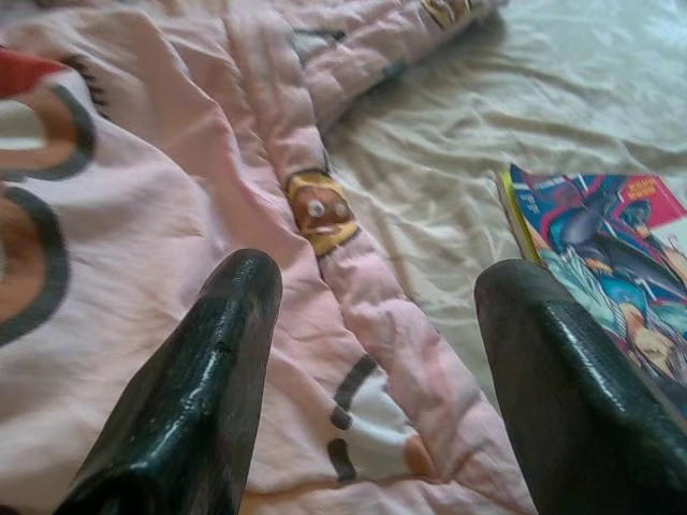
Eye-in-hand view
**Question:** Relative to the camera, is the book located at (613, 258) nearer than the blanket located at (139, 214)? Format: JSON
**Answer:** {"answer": false}

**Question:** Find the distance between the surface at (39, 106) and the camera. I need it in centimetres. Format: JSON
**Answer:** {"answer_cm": 24.1}

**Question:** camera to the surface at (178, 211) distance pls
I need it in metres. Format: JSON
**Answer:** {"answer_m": 0.254}

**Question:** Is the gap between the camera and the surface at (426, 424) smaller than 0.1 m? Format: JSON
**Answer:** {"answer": false}

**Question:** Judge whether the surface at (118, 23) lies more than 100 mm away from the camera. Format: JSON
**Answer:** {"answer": true}

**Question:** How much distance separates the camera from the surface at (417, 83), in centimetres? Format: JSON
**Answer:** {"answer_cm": 45.7}

